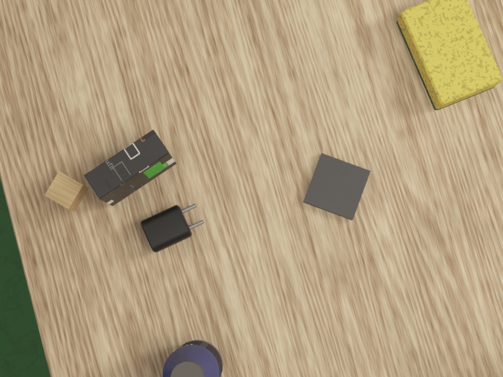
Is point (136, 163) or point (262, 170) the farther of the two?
point (262, 170)

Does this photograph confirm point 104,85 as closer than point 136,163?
No

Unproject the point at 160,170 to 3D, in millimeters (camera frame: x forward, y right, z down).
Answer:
(887, -96, -19)

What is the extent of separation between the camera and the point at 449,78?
87.8cm

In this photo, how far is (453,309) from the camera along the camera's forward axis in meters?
0.885

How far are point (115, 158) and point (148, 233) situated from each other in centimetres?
9.2

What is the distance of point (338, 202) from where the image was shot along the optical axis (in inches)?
35.04

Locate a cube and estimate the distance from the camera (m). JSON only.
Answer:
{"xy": [66, 192], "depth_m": 0.875}

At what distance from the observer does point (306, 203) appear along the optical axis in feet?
2.951

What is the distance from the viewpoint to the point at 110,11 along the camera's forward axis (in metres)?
0.927

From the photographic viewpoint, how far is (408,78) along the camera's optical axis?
914 mm

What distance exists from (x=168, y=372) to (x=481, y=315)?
337mm

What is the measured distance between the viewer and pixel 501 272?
888 millimetres

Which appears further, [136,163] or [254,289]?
[254,289]

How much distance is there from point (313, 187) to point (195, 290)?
16.7 centimetres

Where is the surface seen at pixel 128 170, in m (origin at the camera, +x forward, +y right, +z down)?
(0.831, -0.122, -0.018)

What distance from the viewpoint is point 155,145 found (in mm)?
833

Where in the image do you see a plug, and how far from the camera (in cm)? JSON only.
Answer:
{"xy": [168, 228], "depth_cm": 87.4}

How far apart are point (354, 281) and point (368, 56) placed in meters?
0.246
